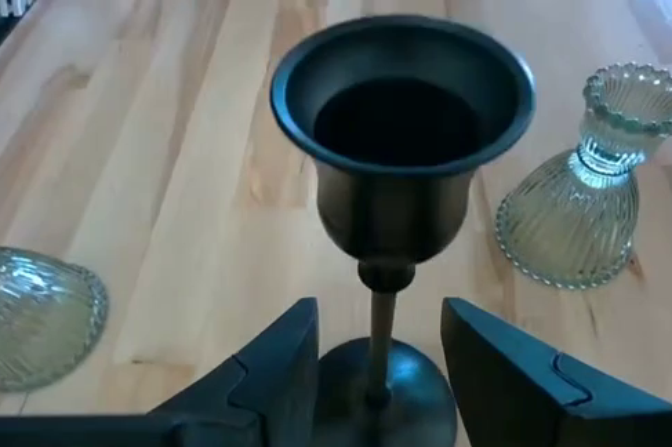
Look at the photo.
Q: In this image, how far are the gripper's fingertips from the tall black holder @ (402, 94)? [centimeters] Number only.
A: 5.9
